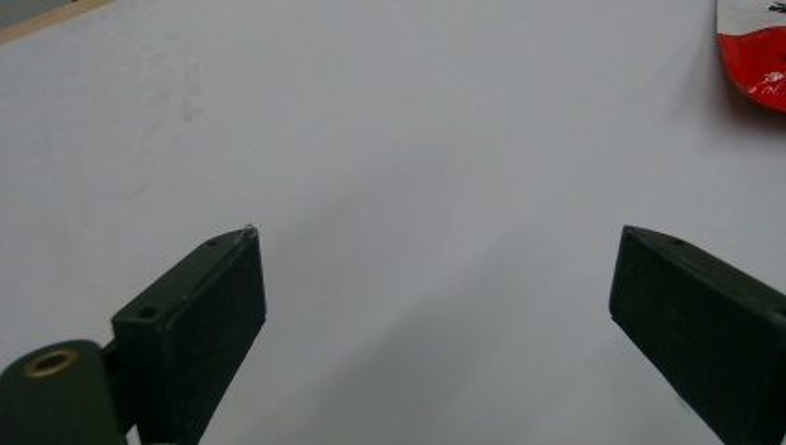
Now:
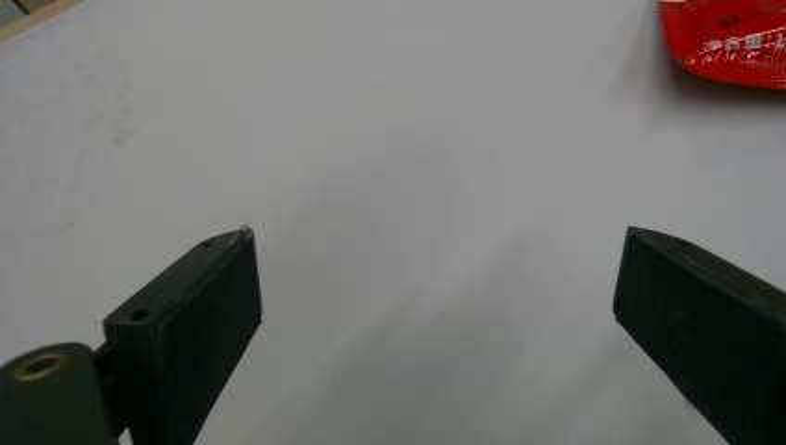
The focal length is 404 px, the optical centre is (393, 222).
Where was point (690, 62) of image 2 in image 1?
[751, 90]
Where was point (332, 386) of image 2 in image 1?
[396, 361]
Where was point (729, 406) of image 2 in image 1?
on the gripper
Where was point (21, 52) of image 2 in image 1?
[92, 28]
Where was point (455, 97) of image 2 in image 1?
[515, 105]
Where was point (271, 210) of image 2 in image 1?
[336, 194]
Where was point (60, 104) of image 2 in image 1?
[129, 79]
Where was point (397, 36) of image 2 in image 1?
[459, 43]
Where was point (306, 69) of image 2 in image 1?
[370, 66]
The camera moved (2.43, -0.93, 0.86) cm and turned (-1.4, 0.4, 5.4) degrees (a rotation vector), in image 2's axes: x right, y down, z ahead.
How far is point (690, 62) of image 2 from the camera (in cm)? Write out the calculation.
Same point in image 1: (751, 90)
Lens distortion: small
With the camera's turn undone = (751, 90) rotated by (1.4, -0.4, -5.4) degrees = (735, 47)
Disparity in x = 735 - 690 = 45 px
Pixels from centre = 735 - 393 = 342 px
Depth = (focal length * move right - pixels from centre * move ahead) / disparity = (404 * 2.43 - 342 * 0.86) / 45 = (981.72 - 294.12) / 45 = 687.6 / 45 = 15.3 cm
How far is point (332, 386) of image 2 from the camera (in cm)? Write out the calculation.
Same point in image 1: (396, 361)
Lens distortion: small
With the camera's turn undone = (396, 361) rotated by (1.4, -0.4, -5.4) degrees = (406, 349)
Disparity in x = 406 - 332 = 74 px
Pixels from centre = 406 - 393 = 13 px
Depth = (focal length * move right - pixels from centre * move ahead) / disparity = (404 * 2.43 - 13 * 0.86) / 74 = (981.72 - 11.18) / 74 = 970.54 / 74 = 13.1 cm
